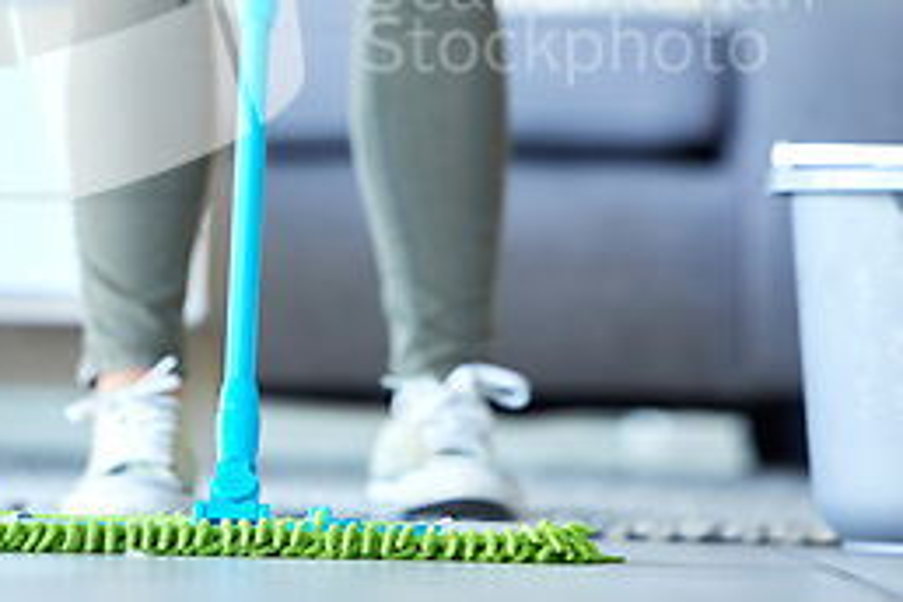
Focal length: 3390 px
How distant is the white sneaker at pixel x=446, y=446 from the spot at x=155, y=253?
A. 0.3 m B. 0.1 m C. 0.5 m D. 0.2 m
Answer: A. 0.3 m
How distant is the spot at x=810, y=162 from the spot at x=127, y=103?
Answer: 0.6 m
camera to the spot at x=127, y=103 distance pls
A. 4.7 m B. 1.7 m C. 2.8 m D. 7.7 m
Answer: C. 2.8 m
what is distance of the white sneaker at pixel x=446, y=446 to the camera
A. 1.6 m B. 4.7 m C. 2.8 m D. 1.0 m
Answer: C. 2.8 m
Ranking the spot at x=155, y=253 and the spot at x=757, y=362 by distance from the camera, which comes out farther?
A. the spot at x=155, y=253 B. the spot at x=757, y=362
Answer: B. the spot at x=757, y=362
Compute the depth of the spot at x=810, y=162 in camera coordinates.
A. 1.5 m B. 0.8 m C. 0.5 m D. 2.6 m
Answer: D. 2.6 m
